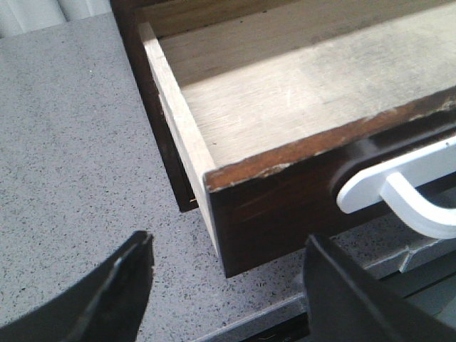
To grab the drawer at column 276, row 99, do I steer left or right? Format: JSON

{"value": "right"}

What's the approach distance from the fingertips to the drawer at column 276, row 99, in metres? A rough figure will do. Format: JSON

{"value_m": 0.15}

